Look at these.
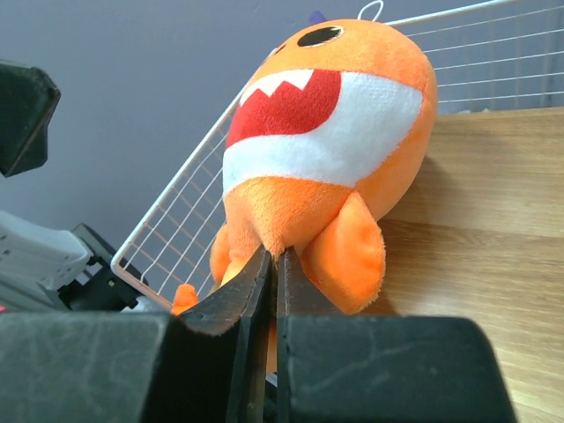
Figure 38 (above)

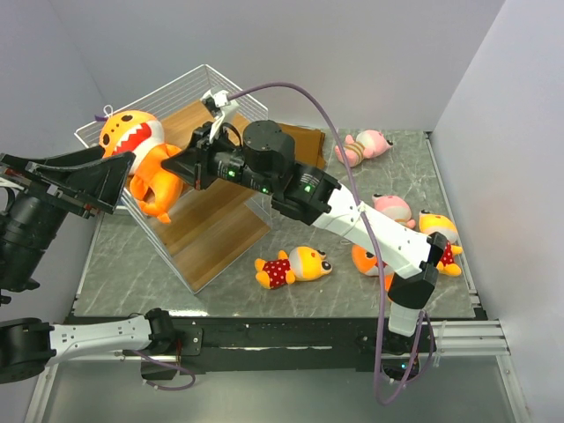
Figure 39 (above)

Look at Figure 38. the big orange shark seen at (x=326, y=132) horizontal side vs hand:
Right
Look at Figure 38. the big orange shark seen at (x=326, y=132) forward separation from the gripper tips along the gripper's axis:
3.5 cm
